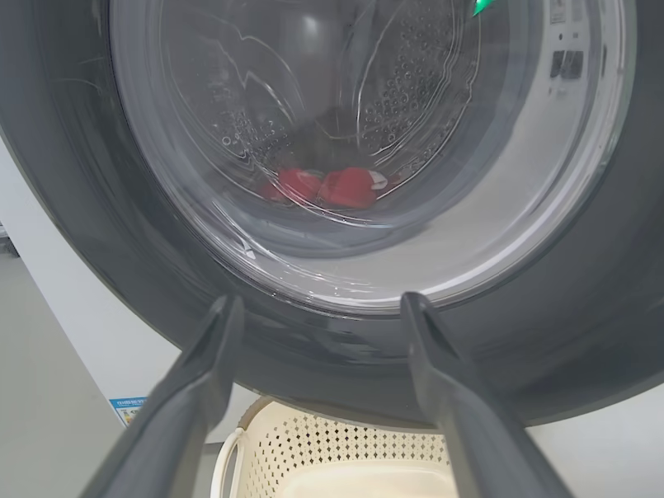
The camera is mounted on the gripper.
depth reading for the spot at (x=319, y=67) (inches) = 12.7
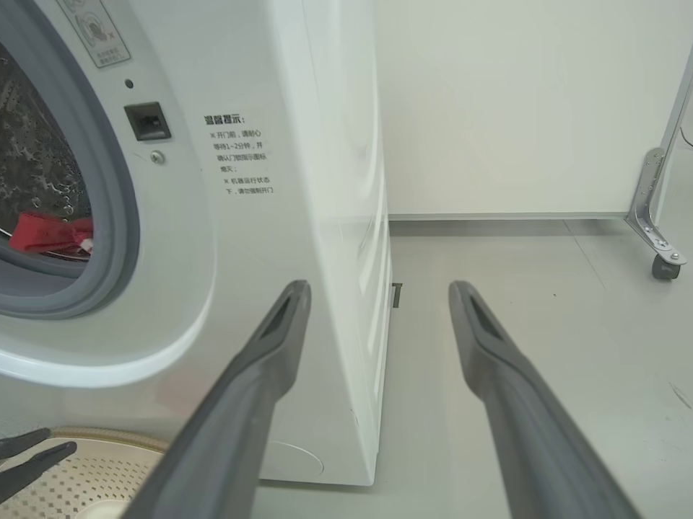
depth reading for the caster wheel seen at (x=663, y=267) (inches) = 25.6
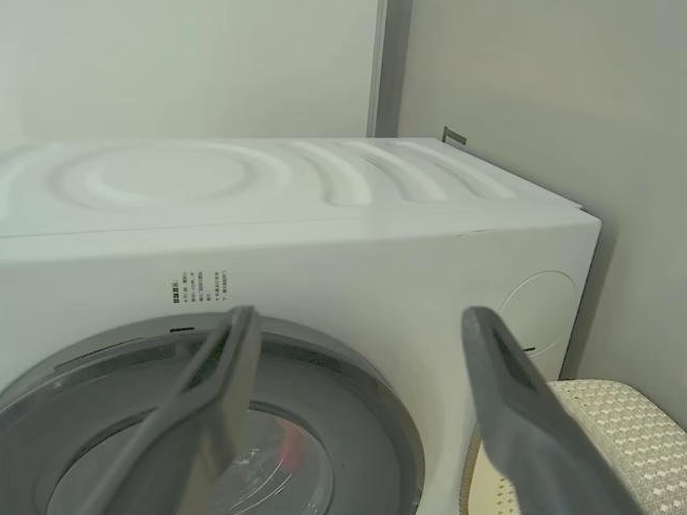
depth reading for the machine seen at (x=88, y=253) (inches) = 15.0
